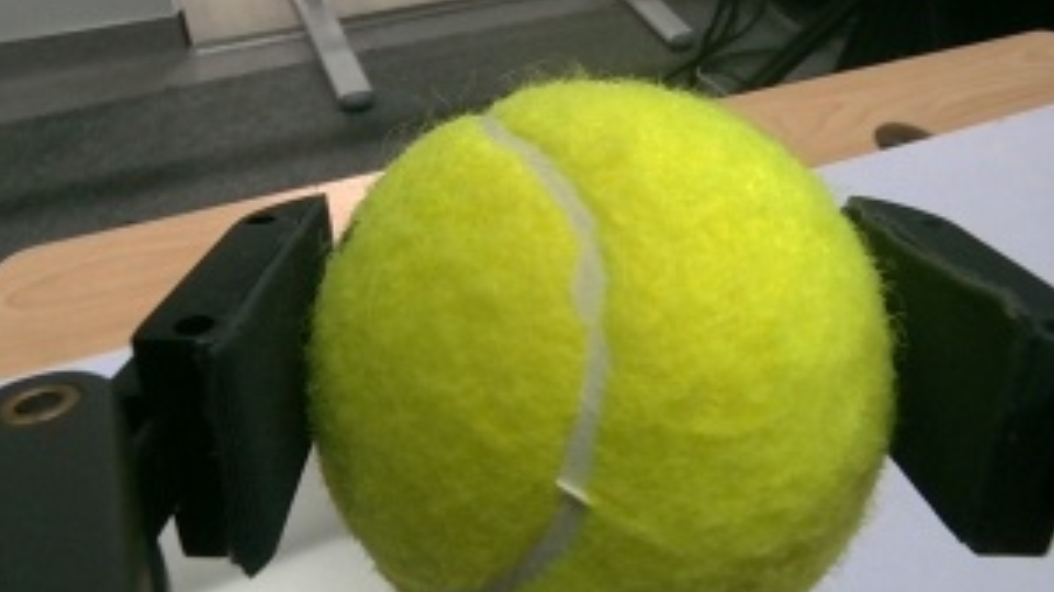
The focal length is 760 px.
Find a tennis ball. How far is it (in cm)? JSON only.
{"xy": [600, 341], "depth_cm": 7.2}
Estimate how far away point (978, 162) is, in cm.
47.3
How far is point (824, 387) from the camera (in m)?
0.077
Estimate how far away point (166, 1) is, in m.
1.588
